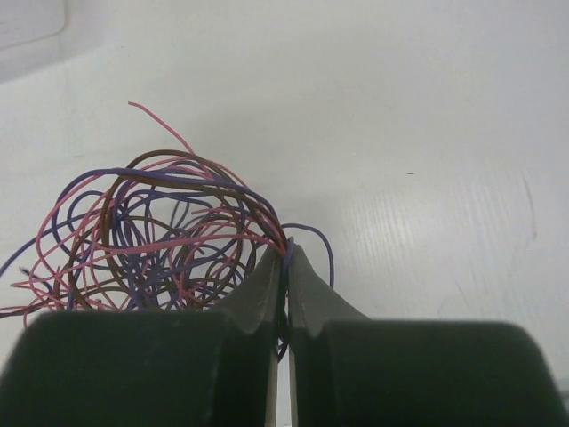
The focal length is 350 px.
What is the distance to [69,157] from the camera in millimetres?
325

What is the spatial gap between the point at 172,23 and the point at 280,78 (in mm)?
121

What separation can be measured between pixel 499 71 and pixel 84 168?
1.233 feet

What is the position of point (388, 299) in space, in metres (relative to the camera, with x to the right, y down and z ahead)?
(0.082, 0.068, 0.280)

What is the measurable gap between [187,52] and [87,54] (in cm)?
10.1

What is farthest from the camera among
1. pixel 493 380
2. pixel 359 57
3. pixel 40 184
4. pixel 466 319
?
pixel 40 184

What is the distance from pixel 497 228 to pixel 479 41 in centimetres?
15.9

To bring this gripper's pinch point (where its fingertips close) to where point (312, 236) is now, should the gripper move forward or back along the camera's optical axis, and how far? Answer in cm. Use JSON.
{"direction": "forward", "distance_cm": 14.2}

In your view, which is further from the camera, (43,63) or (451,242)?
(43,63)

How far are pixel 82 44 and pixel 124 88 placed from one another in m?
0.066

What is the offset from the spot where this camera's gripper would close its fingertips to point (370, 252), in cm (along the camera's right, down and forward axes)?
(6.9, 1.3, 13.4)

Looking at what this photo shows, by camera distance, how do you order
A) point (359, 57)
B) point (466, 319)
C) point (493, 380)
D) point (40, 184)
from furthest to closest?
point (40, 184)
point (359, 57)
point (466, 319)
point (493, 380)

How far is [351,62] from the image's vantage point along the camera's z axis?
30.1cm

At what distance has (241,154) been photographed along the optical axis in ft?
1.002

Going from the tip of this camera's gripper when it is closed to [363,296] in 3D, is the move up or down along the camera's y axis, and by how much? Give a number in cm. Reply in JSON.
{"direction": "down", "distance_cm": 4.9}

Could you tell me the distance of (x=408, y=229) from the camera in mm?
281

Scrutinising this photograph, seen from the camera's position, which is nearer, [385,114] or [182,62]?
[385,114]

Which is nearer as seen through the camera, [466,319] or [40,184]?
[466,319]

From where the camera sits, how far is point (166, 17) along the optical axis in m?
0.327

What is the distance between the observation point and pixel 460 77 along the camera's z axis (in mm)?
289

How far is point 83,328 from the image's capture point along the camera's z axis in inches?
1.27

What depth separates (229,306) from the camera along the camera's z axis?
8.4cm

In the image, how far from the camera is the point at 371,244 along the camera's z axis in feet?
0.932

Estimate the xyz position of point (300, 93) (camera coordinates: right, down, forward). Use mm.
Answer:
(12, -107, 304)

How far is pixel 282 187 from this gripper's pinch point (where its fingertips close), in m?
0.154

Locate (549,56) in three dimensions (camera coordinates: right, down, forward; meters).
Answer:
(0.217, -0.131, 0.285)

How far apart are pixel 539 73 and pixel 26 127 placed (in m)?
0.465
